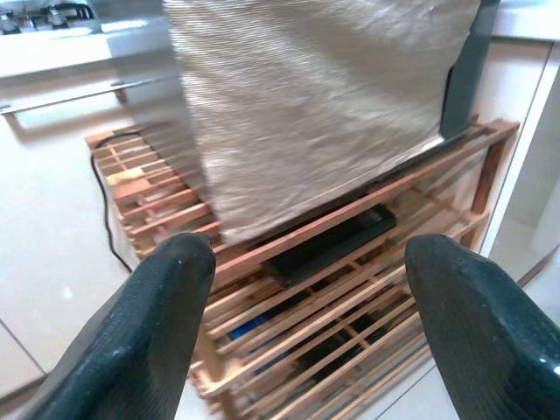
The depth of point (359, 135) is 40.1 centimetres.
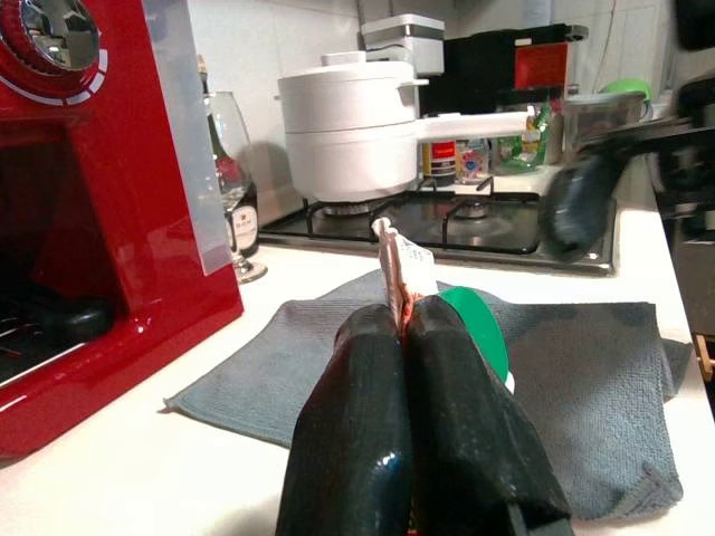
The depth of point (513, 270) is 44.8 centimetres.
